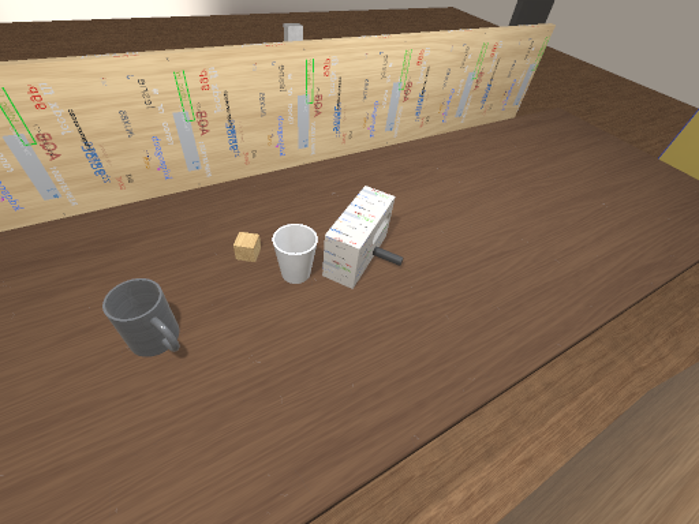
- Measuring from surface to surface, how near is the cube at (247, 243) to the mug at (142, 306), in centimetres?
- 15 cm
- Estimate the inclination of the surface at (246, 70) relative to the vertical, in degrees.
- 0°
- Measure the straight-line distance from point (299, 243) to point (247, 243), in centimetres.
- 9 cm
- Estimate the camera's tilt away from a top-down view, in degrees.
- 43°
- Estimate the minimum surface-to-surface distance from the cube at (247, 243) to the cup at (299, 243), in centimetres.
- 5 cm
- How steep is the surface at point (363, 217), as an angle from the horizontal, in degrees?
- 0°
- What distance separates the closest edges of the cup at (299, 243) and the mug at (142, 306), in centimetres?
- 17 cm
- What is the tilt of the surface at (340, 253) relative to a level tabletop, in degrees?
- 90°
